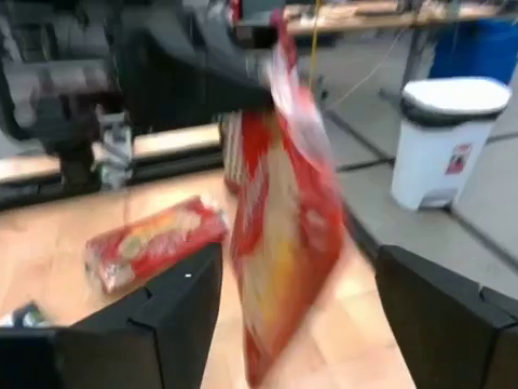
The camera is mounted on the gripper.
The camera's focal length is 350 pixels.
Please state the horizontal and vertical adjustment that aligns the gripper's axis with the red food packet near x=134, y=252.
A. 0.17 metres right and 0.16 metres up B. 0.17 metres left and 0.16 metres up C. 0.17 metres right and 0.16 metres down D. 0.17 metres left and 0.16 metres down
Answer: D. 0.17 metres left and 0.16 metres down
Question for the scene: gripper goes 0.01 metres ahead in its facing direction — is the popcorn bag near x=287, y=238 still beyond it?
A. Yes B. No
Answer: A. Yes
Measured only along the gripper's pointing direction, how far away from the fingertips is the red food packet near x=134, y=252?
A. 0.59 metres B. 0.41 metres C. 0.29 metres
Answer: C. 0.29 metres
